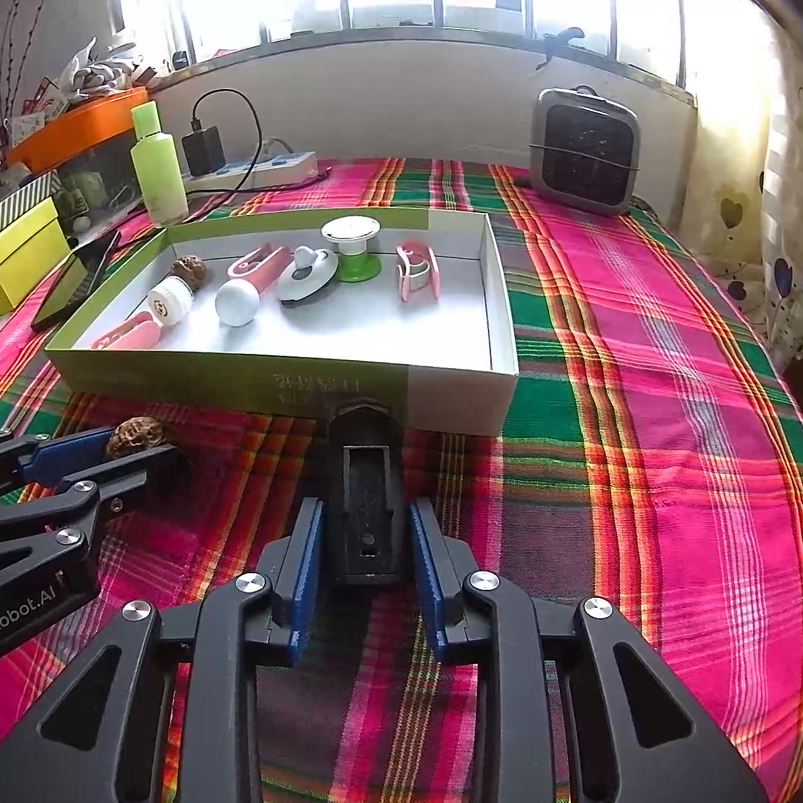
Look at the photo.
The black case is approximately 2.4 cm in width.
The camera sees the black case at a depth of 11.3 cm.
